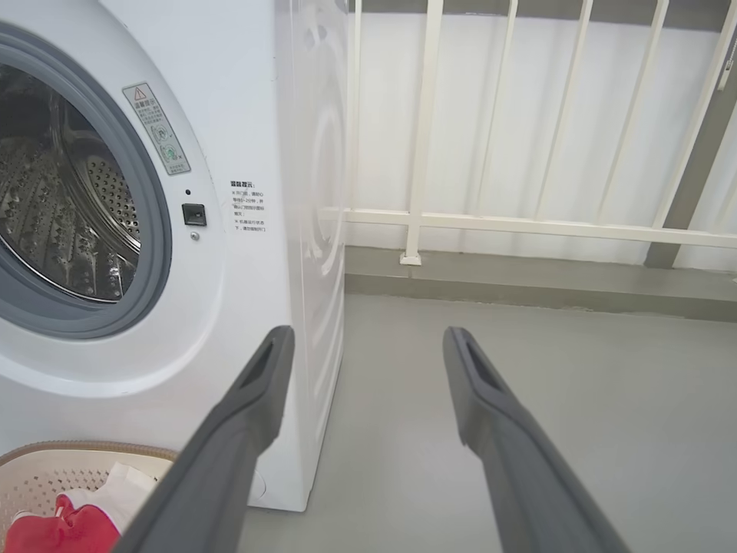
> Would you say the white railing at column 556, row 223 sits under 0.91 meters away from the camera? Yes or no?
no
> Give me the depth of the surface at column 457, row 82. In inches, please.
42.4 inches
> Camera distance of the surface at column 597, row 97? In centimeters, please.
108.2 centimeters
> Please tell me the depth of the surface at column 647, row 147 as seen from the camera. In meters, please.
1.127 meters
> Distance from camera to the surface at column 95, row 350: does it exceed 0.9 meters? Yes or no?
no
